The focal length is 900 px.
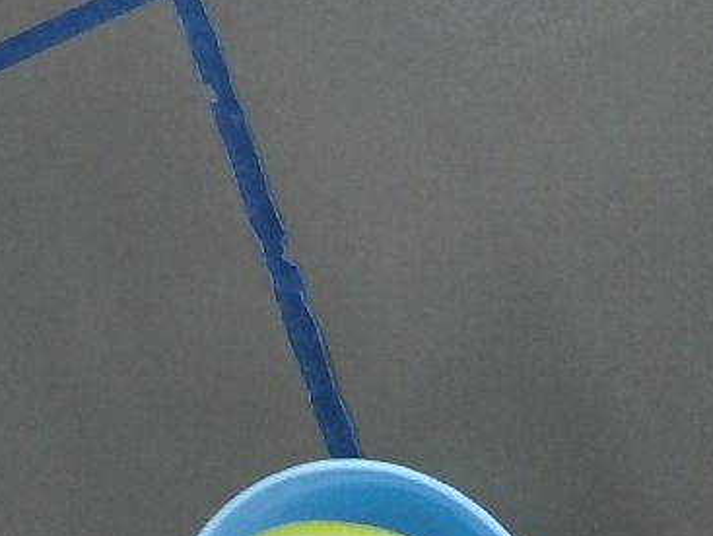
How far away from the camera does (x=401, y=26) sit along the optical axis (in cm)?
27.8

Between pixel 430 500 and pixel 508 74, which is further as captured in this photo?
pixel 508 74

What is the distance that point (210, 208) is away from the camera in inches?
10.88

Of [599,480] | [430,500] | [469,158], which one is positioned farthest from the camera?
[469,158]

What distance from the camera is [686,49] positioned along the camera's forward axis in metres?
0.27

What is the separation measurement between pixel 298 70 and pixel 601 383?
5.08 inches

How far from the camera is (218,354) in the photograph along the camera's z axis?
0.879ft

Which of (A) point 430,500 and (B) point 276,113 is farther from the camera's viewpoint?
(B) point 276,113

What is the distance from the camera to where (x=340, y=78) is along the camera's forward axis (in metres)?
0.28

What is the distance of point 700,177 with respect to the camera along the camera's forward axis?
0.26 m

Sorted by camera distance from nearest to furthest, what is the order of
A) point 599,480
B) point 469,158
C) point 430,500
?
point 430,500
point 599,480
point 469,158

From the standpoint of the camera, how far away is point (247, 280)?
0.889ft

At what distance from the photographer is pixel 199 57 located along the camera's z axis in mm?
286

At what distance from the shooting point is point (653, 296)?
0.26 m

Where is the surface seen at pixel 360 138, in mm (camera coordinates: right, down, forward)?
(1, -39, 274)

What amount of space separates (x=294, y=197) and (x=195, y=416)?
73mm

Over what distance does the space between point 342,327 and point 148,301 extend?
0.201 ft

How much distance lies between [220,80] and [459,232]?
90 millimetres

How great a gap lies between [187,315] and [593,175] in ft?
0.41

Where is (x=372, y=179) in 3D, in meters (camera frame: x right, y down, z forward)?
(0.005, -0.027, 0.271)

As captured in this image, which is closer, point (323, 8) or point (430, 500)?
point (430, 500)

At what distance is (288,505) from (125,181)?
0.14m

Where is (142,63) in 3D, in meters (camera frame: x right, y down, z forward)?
(-0.070, -0.067, 0.288)
